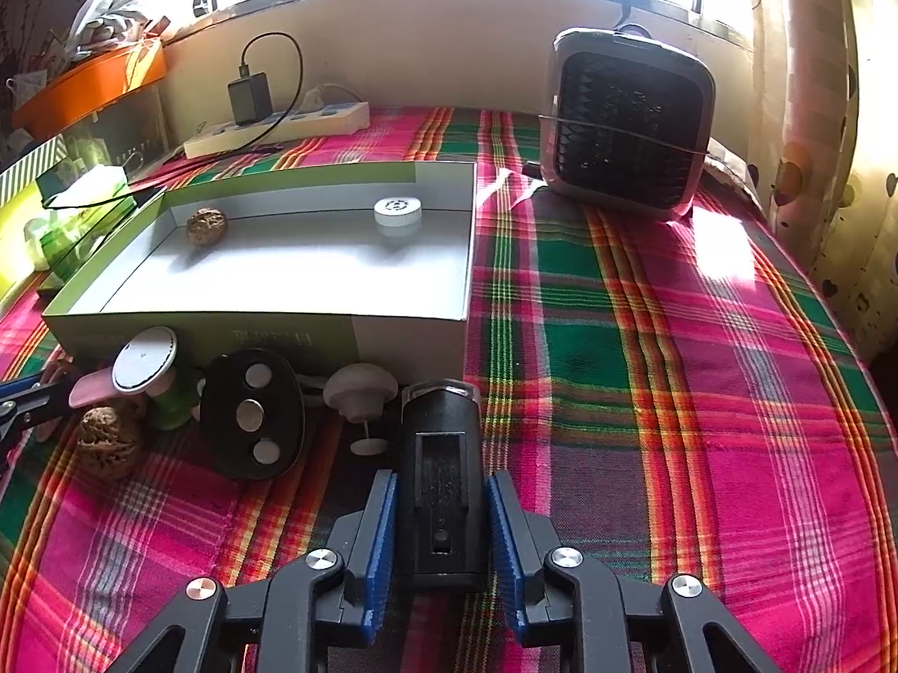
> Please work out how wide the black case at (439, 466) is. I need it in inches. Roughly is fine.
1
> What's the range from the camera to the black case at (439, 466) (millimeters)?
109
